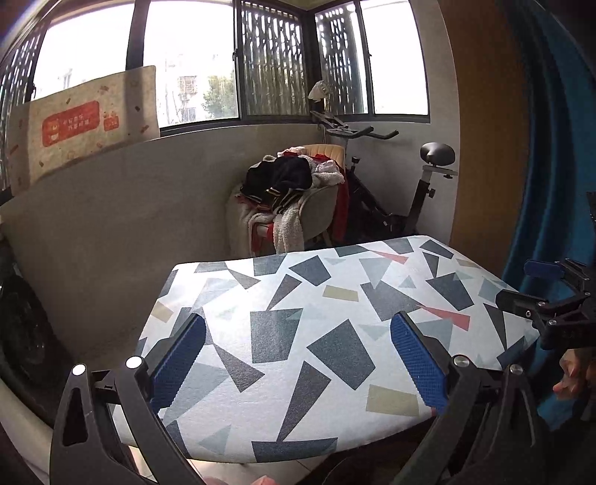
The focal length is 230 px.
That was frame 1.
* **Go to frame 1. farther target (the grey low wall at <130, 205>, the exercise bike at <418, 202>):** the exercise bike
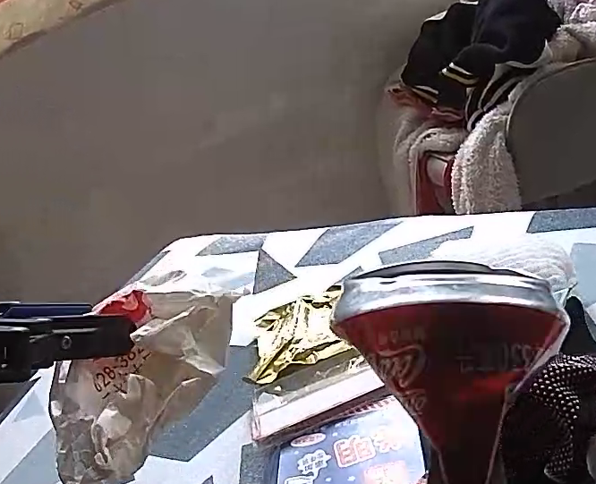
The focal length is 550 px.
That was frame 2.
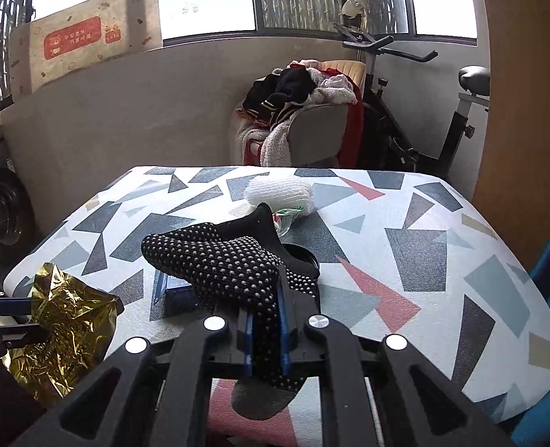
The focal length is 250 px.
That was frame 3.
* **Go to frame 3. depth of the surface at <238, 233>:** 14.8cm
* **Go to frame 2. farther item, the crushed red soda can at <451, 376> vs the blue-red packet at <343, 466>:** the blue-red packet
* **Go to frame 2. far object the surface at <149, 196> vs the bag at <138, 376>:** the surface at <149, 196>
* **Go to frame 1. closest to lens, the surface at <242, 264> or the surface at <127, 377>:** the surface at <127, 377>
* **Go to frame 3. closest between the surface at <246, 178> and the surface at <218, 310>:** the surface at <218, 310>
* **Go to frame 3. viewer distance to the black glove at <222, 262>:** 10.0cm
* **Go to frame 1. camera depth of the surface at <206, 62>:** 107.9cm
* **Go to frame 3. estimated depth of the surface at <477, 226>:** 36.7cm
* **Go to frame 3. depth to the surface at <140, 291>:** 30.0cm
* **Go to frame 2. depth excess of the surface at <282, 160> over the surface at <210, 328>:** 115.2cm
